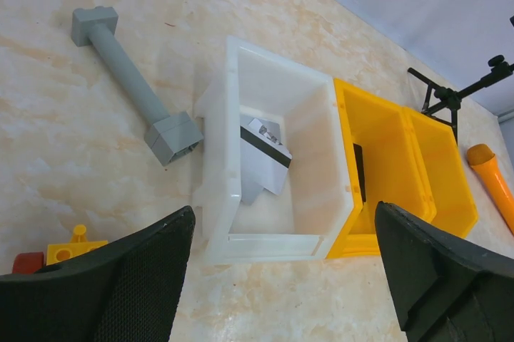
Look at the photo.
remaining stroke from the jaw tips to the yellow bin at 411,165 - 6.2 inches.
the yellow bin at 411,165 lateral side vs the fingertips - Right.
